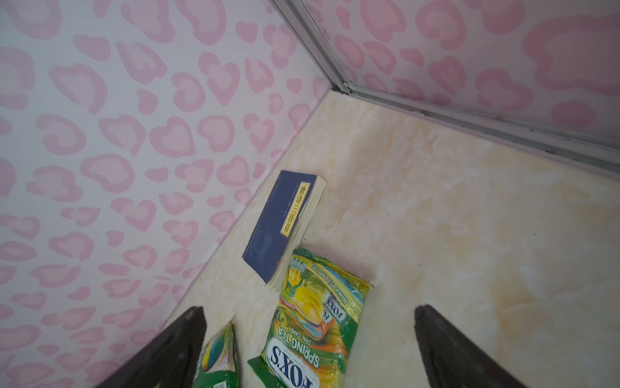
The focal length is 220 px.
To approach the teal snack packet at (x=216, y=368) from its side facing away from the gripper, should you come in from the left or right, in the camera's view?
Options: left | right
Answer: left
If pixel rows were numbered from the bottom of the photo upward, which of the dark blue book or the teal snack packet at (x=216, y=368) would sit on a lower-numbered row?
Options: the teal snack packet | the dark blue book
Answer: the teal snack packet
